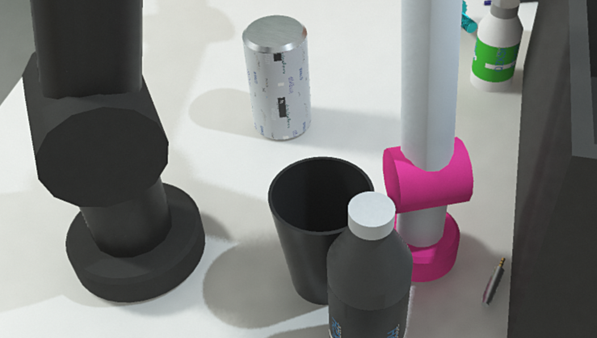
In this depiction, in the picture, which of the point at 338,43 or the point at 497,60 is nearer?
the point at 497,60

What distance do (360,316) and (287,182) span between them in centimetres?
13.8

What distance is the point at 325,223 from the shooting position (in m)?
0.584

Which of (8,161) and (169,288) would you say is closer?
(169,288)

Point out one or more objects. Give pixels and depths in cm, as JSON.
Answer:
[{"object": "can", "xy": [278, 76], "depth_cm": 65.9}, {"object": "cup", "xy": [314, 209], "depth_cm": 57.2}, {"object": "bottle", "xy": [368, 288], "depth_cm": 42.8}]

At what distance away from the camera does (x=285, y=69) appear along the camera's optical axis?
0.654 metres

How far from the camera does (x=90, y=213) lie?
54.0 centimetres

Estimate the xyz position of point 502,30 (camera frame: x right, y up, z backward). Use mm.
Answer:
(223, 151, -709)

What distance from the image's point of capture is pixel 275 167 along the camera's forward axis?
2.277 ft

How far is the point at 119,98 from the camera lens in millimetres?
460

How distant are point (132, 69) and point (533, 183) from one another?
12.75 inches

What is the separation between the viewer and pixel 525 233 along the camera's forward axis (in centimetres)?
52.5

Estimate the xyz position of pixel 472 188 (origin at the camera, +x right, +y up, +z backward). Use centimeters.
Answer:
(13.7, -1.5, -51.2)

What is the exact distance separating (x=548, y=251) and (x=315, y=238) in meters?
0.163

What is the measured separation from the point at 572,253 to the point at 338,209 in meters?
0.204

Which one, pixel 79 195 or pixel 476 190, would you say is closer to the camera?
pixel 79 195

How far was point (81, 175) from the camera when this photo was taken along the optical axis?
18.71 inches

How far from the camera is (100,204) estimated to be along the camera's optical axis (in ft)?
1.643
